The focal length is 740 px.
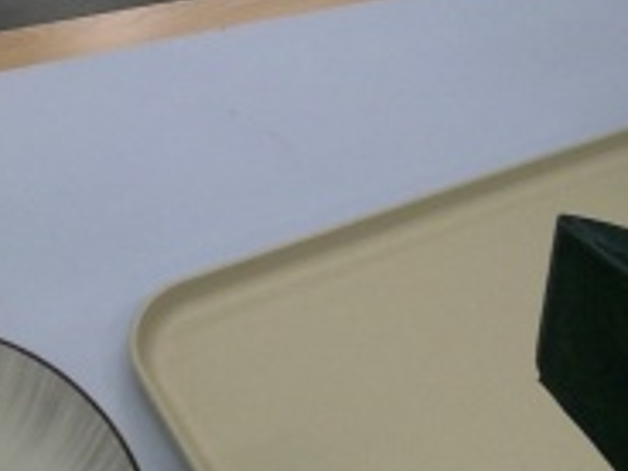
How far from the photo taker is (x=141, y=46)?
458 millimetres

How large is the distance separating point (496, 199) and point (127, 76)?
216 mm

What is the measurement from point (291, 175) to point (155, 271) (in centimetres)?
9.7

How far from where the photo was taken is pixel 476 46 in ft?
1.693

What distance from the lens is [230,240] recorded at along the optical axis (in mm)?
325

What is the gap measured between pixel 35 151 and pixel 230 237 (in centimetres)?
11.4

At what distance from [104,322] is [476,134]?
24.1 cm

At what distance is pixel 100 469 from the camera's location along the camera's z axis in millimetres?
207

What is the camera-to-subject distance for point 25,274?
0.289 m

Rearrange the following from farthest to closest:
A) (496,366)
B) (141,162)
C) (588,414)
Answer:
(141,162), (496,366), (588,414)

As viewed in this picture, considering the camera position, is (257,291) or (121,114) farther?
(121,114)

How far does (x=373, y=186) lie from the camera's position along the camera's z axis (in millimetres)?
373

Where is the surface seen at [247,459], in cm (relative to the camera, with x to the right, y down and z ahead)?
(-2.2, 7.2, 24.2)

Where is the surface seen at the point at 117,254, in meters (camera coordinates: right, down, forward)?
(-0.084, 0.008, 0.308)

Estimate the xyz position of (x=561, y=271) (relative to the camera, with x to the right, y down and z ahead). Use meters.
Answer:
(0.030, 0.004, 0.098)

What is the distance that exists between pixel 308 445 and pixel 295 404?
0.017m

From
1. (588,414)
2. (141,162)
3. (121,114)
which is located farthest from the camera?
(121,114)

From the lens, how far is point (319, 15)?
527 millimetres

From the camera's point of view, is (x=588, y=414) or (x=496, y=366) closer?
(x=588, y=414)

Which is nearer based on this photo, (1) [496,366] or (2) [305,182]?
(1) [496,366]

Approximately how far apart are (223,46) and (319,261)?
0.211 metres

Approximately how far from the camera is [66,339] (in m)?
0.268

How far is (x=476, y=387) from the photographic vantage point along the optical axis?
28.3 centimetres
